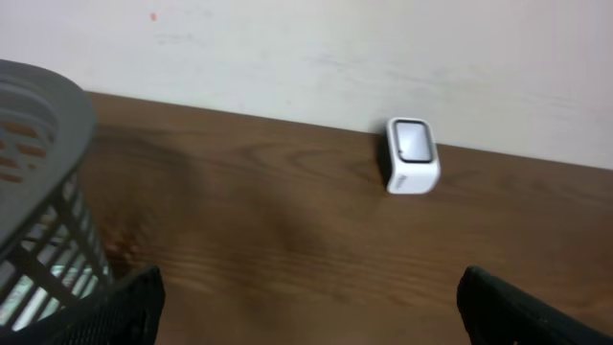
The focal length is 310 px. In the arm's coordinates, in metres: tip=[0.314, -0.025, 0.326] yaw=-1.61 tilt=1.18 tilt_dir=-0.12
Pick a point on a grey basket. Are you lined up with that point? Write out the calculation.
Grey basket: pixel (54, 264)
Going straight down, the gripper lands: below the image
Offset right in the image: about -0.145 m
Offset up in the image: about 0.050 m
Image right, in the arm's axes = (cos(yaw), sin(yaw)) = (cos(-1.61), sin(-1.61)) = (-0.039, -0.999)
Image up, in the arm's axes = (-sin(yaw), cos(yaw)) = (0.999, -0.039)
Move = offset right * image right + offset up * image up = -0.145 * (-0.039, -0.999) + 0.050 * (0.999, -0.039) = (0.056, 0.143) m
Goal = tip + move = (0.314, -0.025) + (0.056, 0.143) = (0.370, 0.118) m
Length of the move = sqrt(0.056^2 + 0.143^2) = 0.154 m
Lined up (within 0.02 m)? 0.154 >= 0.02, so no
